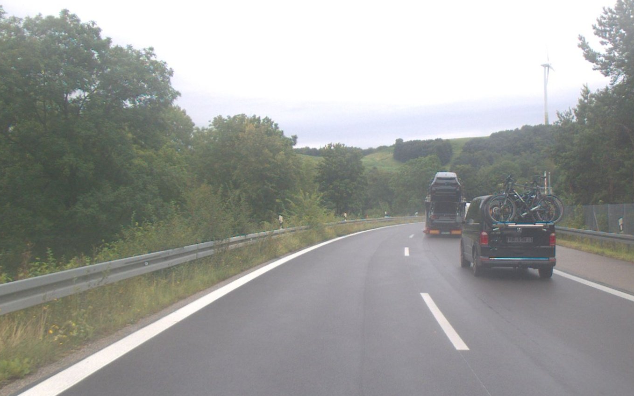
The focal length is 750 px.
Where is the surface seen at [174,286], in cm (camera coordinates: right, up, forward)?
(-241, -144, 1294)

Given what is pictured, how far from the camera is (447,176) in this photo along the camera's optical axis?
4358cm

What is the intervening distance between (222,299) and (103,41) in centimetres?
2914

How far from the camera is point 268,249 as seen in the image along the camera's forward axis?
76.8 feet

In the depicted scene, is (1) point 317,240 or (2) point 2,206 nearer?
(1) point 317,240

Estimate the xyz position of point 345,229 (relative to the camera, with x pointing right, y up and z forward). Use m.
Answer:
(1.69, -1.78, 45.26)

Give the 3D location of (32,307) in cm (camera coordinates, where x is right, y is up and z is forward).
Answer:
(-318, -118, 869)

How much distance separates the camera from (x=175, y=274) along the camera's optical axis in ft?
45.5

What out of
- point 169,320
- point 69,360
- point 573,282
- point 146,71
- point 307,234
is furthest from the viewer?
point 146,71

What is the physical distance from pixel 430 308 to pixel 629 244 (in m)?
19.0

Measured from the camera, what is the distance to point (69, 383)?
6.56 m

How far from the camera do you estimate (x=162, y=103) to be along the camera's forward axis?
40.7m

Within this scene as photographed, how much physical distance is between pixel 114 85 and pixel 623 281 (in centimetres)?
2911

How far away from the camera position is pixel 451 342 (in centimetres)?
858

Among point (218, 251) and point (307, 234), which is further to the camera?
point (307, 234)

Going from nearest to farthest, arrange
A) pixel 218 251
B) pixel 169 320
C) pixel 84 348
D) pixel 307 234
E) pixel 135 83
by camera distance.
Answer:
pixel 84 348
pixel 169 320
pixel 218 251
pixel 307 234
pixel 135 83

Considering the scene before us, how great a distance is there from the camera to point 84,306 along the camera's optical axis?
9.44m

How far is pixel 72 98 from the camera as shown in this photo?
4001 cm

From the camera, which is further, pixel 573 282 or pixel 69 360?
pixel 573 282

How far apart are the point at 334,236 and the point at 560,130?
133 feet

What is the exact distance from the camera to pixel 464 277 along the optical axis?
54.4 feet

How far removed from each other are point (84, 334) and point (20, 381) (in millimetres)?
1976

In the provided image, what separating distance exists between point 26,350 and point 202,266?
776 centimetres
